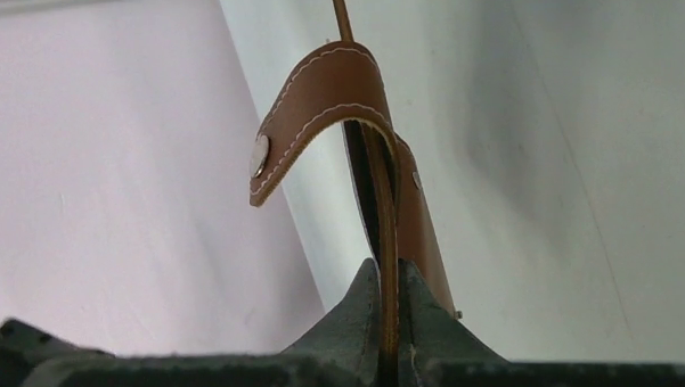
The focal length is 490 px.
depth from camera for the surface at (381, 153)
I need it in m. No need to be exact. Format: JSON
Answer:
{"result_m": 0.11}
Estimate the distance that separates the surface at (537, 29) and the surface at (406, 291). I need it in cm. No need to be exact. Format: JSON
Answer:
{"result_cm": 13}
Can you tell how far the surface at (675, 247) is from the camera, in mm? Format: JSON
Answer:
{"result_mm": 155}
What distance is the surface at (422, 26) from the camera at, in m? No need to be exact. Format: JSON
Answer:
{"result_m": 0.27}
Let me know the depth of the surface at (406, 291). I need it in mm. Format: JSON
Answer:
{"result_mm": 113}
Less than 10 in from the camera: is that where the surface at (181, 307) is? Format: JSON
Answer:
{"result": false}
